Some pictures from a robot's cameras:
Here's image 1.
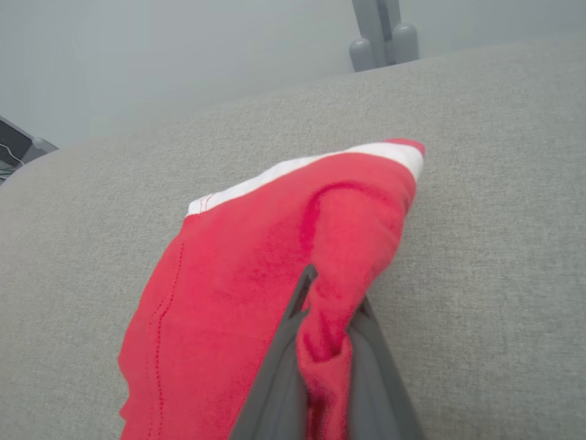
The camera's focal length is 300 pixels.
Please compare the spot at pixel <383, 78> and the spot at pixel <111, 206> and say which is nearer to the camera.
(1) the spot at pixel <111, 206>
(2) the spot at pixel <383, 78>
(2) the spot at pixel <383, 78>
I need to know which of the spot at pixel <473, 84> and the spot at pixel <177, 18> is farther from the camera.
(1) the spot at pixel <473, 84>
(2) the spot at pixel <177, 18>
(2) the spot at pixel <177, 18>
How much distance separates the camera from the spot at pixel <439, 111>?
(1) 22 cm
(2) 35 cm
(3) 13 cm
(1) 22 cm
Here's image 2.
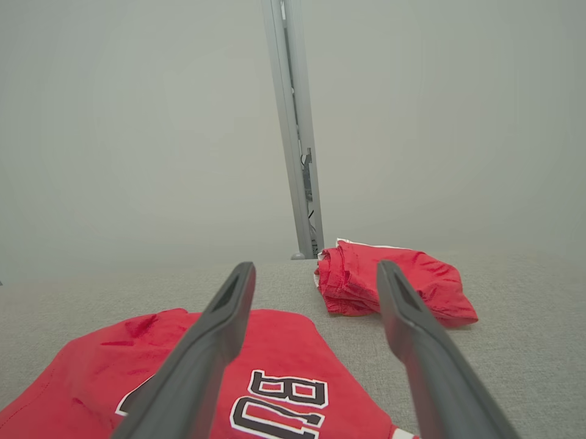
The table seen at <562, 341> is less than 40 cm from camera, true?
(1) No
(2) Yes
(2) Yes
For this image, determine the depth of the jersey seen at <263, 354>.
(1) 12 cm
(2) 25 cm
(2) 25 cm
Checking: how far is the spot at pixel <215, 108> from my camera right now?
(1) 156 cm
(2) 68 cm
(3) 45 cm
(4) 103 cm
(2) 68 cm
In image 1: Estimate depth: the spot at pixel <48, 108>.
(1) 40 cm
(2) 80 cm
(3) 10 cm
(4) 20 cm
(2) 80 cm
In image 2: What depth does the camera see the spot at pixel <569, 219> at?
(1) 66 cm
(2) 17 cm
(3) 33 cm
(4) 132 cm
(1) 66 cm
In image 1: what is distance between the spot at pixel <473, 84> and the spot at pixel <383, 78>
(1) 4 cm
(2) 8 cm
(2) 8 cm
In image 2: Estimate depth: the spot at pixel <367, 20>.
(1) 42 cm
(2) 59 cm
(2) 59 cm
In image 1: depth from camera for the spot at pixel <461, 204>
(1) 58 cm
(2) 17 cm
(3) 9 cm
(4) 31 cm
(2) 17 cm
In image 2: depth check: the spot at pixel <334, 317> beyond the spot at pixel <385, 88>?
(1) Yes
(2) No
(2) No
